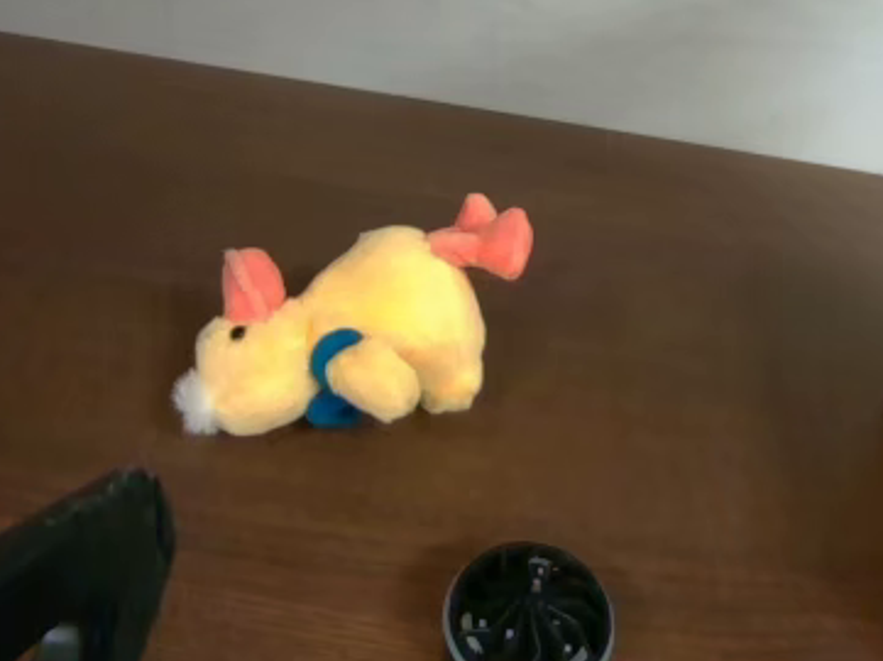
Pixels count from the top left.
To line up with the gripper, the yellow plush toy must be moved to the right in this image.
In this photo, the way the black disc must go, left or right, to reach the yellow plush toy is left.
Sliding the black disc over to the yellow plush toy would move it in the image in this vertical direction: up.
